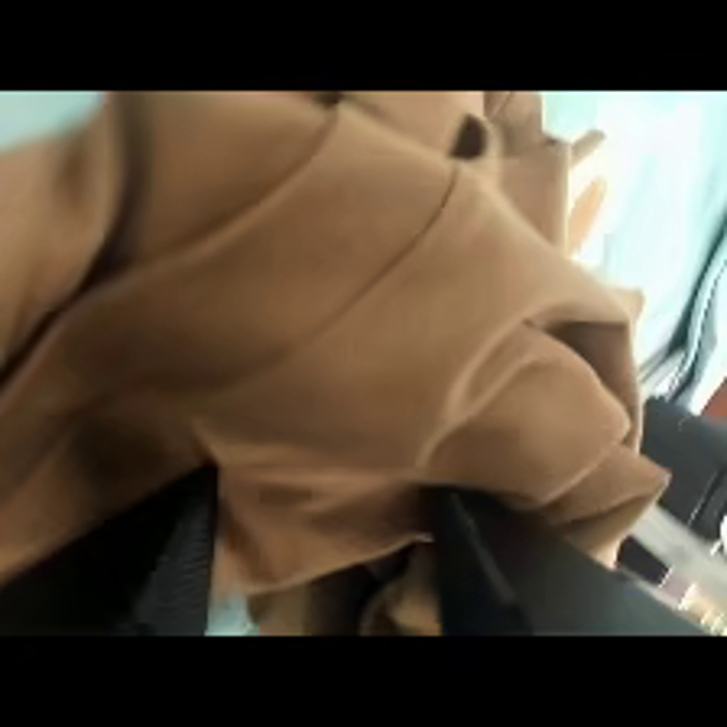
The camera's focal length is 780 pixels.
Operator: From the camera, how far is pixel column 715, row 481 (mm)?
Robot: 533 millimeters.
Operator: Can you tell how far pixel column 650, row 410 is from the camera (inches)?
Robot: That's 24.4 inches.
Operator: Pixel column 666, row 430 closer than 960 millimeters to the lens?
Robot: yes
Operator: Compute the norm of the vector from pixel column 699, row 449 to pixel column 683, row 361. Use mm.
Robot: Roughly 195 millimeters.
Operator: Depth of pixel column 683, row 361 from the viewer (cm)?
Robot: The depth is 72.9 centimeters.
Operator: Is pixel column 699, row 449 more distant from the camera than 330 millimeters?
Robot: yes
